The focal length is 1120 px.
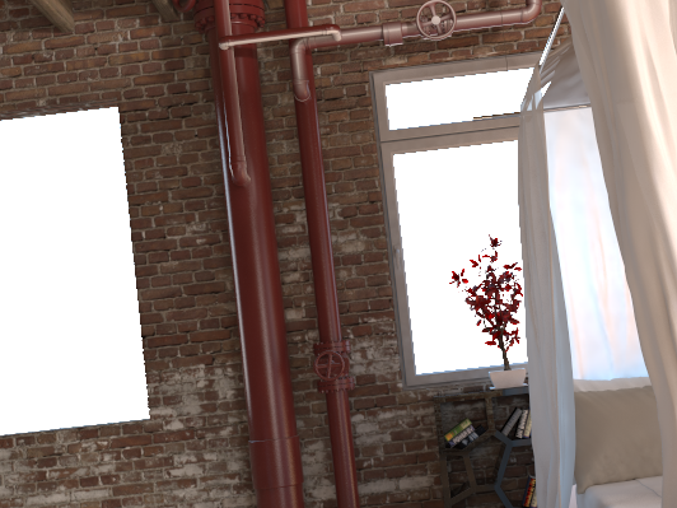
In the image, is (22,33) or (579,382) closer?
(579,382)

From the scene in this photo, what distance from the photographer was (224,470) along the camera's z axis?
6.20 metres

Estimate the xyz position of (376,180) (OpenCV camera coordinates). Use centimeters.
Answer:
(21, -41, 626)

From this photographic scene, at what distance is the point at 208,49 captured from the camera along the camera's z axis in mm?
6398

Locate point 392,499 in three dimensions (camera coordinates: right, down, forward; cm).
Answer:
(30, 135, 611)

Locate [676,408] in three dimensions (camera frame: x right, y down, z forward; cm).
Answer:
(81, 37, 264)

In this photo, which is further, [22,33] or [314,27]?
[22,33]

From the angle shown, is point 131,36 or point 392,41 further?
point 131,36

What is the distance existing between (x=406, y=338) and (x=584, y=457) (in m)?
1.92

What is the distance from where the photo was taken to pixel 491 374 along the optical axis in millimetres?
5851

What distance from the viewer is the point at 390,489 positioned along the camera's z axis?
6111mm

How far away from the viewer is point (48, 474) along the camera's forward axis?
6.29 metres

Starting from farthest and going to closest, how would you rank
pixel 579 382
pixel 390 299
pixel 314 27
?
1. pixel 390 299
2. pixel 314 27
3. pixel 579 382

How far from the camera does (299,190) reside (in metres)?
6.29

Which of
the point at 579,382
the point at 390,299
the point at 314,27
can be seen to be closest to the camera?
the point at 579,382

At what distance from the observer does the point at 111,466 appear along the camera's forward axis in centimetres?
626

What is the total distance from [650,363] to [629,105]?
63 centimetres

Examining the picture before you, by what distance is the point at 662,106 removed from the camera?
104 inches

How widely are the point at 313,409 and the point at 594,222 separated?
81.3 inches

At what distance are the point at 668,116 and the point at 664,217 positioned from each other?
0.24 metres

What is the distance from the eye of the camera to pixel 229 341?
20.5 ft

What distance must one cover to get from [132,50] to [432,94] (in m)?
1.69

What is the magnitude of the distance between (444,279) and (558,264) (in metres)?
1.94
